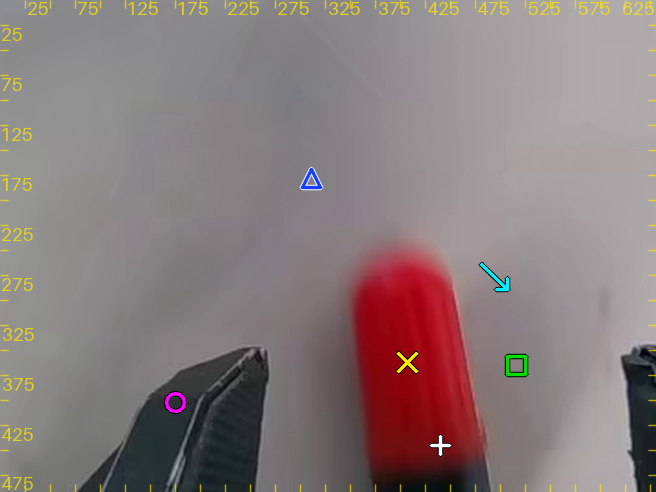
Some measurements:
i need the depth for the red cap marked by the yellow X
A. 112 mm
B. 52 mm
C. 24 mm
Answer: A
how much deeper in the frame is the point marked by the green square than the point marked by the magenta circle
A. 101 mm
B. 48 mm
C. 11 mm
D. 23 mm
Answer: B
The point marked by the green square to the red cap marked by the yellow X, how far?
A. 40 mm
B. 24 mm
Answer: B
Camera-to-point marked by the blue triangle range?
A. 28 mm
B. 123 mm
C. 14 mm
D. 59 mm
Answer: B
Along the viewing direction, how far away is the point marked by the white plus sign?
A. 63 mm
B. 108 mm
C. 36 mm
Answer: B
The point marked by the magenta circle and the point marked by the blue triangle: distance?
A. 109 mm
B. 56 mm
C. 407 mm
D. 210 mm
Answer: B
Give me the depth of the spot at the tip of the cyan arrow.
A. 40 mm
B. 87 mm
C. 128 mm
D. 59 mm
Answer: C
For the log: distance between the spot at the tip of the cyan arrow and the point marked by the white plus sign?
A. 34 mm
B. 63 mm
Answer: A
